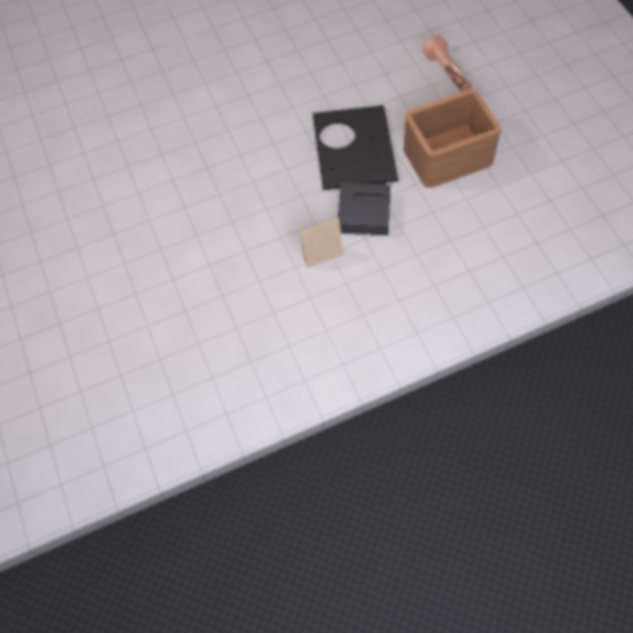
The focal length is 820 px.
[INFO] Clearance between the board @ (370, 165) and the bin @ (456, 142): 1.6 centimetres
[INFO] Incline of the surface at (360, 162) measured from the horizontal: 0°
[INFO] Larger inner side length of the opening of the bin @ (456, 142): 9.5 centimetres
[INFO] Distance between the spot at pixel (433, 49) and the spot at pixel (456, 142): 16.8 centimetres
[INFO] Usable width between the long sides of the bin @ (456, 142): 6.9 centimetres
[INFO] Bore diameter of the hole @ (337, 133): 5.2 centimetres
